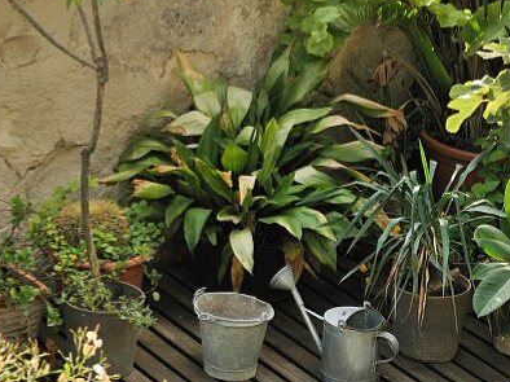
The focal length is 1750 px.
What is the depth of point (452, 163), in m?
6.703
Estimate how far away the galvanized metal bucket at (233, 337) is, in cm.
606.6
